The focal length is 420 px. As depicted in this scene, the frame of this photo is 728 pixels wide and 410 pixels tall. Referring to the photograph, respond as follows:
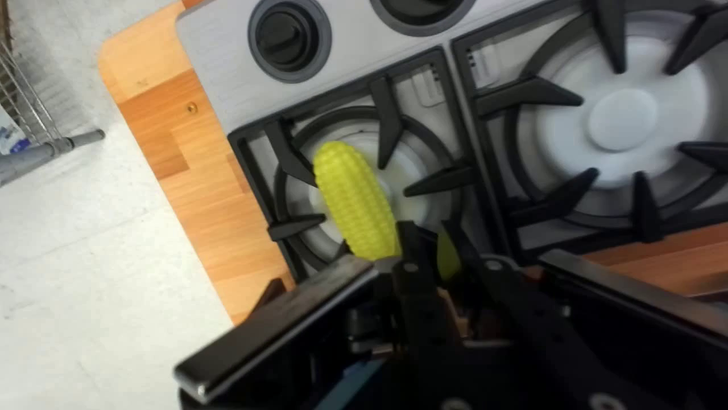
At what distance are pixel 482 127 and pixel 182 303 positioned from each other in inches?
42.15

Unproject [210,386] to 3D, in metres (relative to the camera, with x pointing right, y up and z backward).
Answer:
(-0.029, -0.035, -0.080)

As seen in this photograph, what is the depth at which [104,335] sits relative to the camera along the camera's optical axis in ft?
3.921

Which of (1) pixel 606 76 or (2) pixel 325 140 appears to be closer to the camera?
(1) pixel 606 76

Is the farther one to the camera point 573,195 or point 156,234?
point 156,234

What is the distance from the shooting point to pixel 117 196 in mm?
1022

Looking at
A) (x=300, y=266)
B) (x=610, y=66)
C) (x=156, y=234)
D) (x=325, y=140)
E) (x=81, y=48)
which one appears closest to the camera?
(x=610, y=66)

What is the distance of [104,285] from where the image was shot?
1129mm

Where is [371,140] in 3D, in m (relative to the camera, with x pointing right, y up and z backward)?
(0.005, 0.037, -0.238)

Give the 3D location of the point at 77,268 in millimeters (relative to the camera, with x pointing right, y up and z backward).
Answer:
(-772, -171, -1128)

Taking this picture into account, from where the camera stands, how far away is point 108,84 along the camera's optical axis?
0.288 meters

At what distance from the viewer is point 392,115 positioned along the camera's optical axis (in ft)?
0.733

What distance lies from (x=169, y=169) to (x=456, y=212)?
207 mm

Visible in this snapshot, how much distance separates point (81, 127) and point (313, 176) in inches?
38.87

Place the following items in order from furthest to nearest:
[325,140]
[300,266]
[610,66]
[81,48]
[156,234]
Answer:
[156,234]
[81,48]
[300,266]
[325,140]
[610,66]

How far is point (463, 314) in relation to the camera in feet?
0.430

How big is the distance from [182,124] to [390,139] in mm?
153

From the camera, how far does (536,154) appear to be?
22.5cm

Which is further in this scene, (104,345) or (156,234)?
(104,345)

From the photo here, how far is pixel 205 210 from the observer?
12.18 inches

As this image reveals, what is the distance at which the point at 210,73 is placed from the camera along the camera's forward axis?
0.255 meters

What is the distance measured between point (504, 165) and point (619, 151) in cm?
5.7

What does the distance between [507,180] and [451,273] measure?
10.9 centimetres
